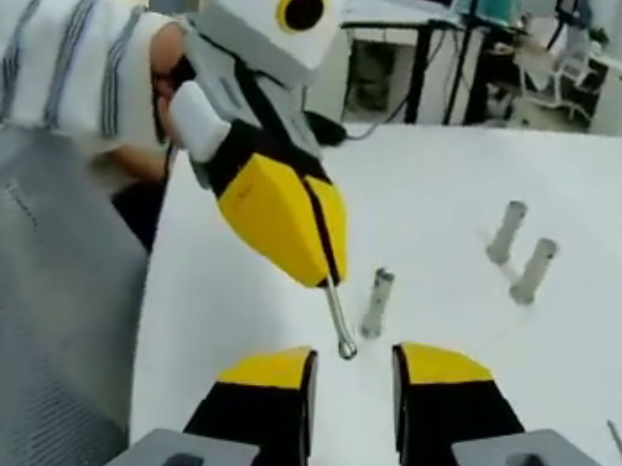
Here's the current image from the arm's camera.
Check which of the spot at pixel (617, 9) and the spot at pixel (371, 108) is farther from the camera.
The spot at pixel (617, 9).

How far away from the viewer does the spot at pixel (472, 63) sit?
About 1.9 m.

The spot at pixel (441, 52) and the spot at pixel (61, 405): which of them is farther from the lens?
The spot at pixel (441, 52).

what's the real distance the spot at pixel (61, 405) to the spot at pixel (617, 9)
About 6.4 m.

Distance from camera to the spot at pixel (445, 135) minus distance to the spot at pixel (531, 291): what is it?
About 0.3 m.

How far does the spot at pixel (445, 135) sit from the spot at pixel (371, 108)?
About 2.0 m.

